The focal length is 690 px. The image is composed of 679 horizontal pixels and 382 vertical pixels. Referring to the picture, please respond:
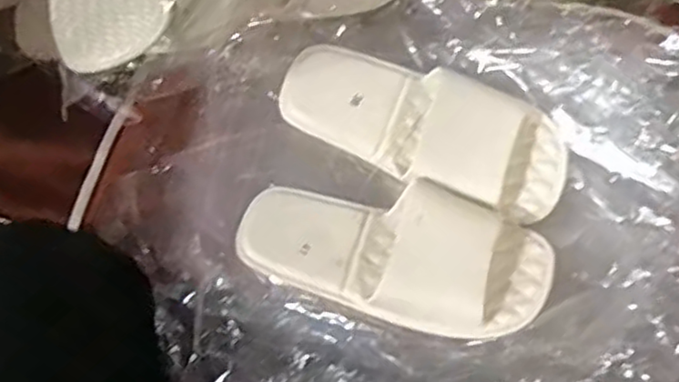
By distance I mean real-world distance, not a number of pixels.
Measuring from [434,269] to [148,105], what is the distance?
0.278 meters

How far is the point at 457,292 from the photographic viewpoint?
1.629 ft

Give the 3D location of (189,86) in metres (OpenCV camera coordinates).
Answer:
(-0.128, -0.089, 0.589)

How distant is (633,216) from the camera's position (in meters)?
0.525

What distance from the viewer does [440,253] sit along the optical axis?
1.636 feet

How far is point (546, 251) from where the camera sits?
52.5 cm

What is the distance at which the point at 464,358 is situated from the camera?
50.0 cm

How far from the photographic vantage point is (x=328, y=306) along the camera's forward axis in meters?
0.523

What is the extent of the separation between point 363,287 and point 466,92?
0.570ft

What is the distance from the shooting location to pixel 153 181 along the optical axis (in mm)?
569

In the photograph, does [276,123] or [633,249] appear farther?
[276,123]

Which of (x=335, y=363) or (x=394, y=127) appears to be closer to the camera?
(x=335, y=363)

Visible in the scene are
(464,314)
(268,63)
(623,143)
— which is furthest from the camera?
(268,63)

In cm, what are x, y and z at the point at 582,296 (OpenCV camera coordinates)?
(17.2, 7.5, 48.8)

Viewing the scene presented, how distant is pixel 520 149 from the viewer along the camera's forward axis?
1.836 ft

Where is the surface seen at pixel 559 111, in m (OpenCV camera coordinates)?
(0.178, -0.065, 0.560)

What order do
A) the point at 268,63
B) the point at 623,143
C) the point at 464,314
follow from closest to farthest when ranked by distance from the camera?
the point at 464,314 → the point at 623,143 → the point at 268,63

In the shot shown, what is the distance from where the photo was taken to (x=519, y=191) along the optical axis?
0.552 m

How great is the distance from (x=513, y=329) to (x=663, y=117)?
8.22 inches

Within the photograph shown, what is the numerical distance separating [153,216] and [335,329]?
0.577 ft

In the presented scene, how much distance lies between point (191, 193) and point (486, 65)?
26.7 centimetres

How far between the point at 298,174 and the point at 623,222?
25.6 centimetres
